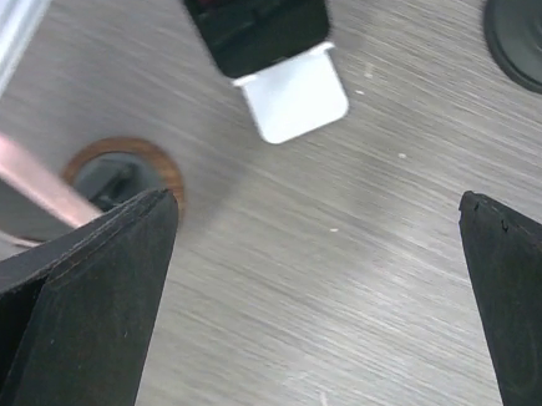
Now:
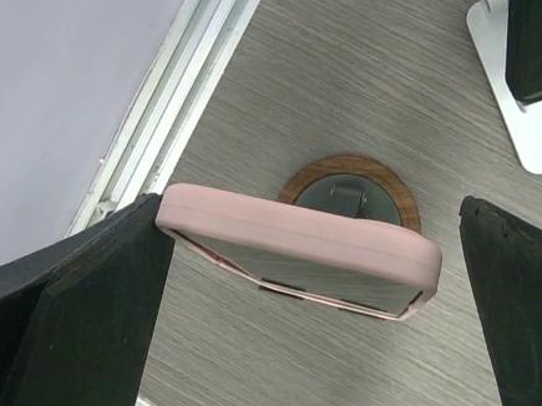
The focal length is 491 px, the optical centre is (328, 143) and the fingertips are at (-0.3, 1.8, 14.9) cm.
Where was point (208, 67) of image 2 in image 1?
[3, 66]
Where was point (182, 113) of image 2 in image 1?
out of view
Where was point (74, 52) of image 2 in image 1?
out of view
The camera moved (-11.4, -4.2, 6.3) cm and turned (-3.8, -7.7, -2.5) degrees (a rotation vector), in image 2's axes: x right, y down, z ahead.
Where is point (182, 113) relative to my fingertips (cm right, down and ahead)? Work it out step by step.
Match in image 1: out of view, so can't triangulate
Estimated depth ≈ 34.1 cm
Right of the camera = (x - centre x) × depth / focal length = (182 - 328) × 34.1 / 491 = -10.1 cm
Down from the camera = (y - centre y) × depth / focal length = (113 - 143) × 34.1 / 491 = -2.1 cm
Offset = (right, down, depth) - fingertips = (-10.1, -2.1, 34.1) - (-0.3, 1.8, 14.9) = (-9.8, -3.9, 19.2) cm
Between the fingers? no
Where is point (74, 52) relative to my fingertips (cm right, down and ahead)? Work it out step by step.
Match in image 1: out of view, so can't triangulate
Estimated depth ≈ 29.8 cm
Right of the camera ≈ -15.6 cm
Down from the camera ≈ -5.6 cm
Offset = (right, down, depth) - fingertips = (-15.6, -5.6, 29.8) - (-0.3, 1.8, 14.9) = (-15.3, -7.4, 14.9) cm
Between the fingers? no
